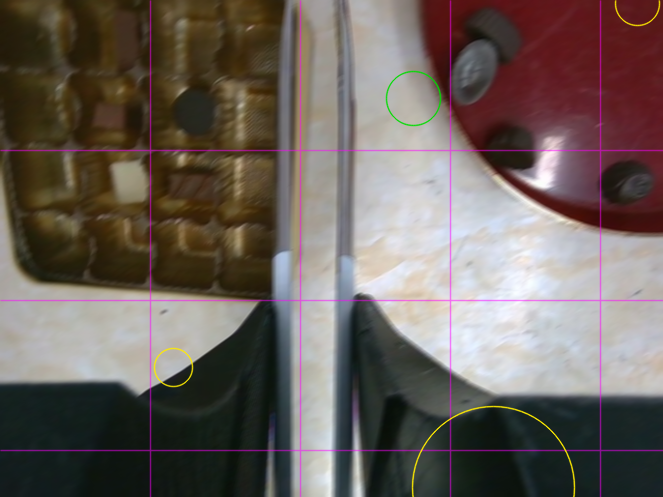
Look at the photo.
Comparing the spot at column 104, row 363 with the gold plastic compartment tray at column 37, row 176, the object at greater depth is the spot at column 104, row 363.
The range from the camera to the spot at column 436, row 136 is 30 cm.
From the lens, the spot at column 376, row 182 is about 31 cm away.
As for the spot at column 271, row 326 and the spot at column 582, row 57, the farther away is the spot at column 582, row 57.
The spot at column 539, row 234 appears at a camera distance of 32 cm.
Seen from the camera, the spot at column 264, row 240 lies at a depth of 30 cm.
